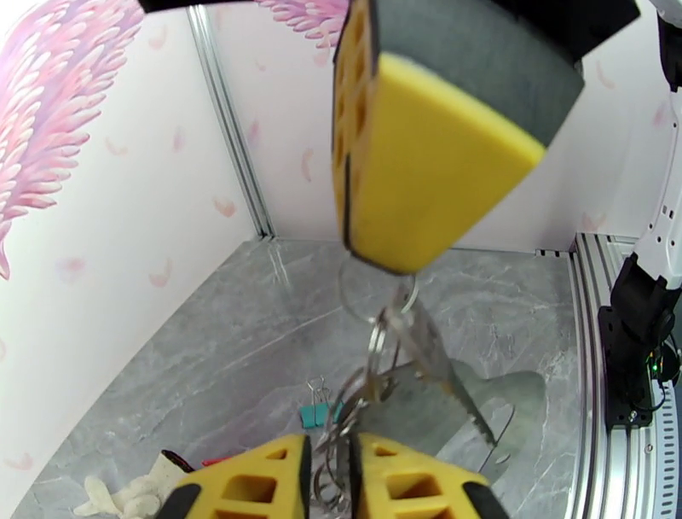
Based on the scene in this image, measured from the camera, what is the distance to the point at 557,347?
38.7cm

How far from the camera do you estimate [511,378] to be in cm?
37.6

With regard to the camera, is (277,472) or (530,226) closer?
(277,472)

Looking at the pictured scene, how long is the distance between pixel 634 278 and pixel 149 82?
857 millimetres

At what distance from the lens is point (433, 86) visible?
5.0 centimetres

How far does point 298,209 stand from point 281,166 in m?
0.113

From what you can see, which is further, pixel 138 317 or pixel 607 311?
pixel 138 317

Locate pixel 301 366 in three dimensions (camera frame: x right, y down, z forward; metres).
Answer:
(-0.045, 0.137, 0.483)

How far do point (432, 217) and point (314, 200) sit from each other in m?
0.764

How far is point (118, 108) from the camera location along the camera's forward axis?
20.86 inches

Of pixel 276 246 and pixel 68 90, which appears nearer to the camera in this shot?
pixel 68 90

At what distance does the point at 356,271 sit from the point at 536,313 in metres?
0.321

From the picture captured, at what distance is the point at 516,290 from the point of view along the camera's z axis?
49.7 cm

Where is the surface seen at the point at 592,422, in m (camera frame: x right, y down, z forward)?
(0.292, 0.175, 0.287)

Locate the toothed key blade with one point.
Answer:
(443, 372)

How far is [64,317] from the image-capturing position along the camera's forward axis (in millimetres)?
465

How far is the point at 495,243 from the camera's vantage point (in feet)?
2.160

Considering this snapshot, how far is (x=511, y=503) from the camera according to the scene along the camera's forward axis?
0.252 metres
